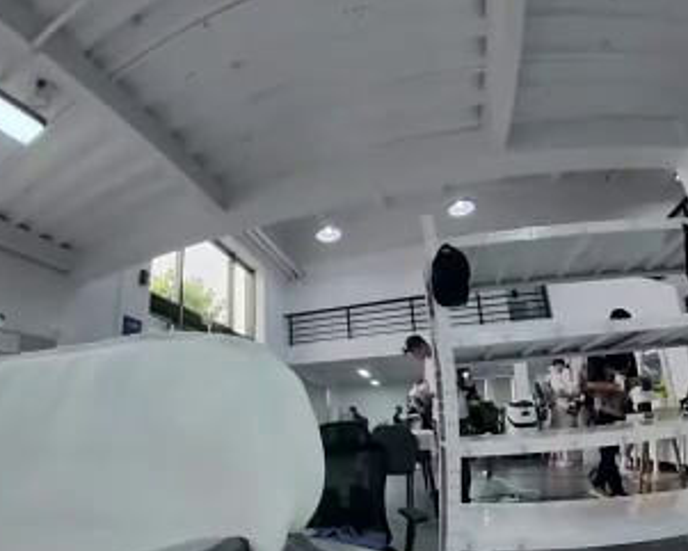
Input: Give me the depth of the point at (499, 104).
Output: 2.07 meters.
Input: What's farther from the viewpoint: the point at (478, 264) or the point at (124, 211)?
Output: The point at (124, 211).
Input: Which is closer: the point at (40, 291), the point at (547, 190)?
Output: The point at (40, 291).
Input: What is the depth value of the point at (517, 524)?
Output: 1.30 meters.
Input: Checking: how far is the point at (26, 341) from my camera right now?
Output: 2.07 meters.
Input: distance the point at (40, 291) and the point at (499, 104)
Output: 4.14 meters.
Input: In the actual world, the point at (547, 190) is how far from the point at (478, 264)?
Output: 5.58 meters.
